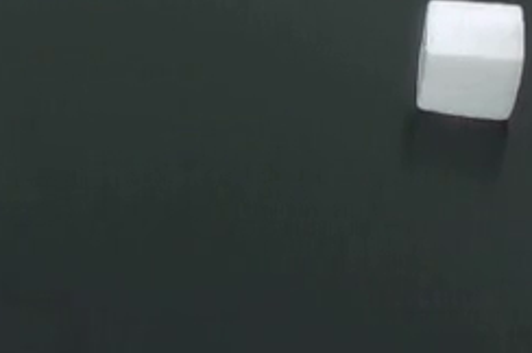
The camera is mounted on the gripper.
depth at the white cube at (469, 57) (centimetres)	46.0
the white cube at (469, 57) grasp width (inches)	1.4
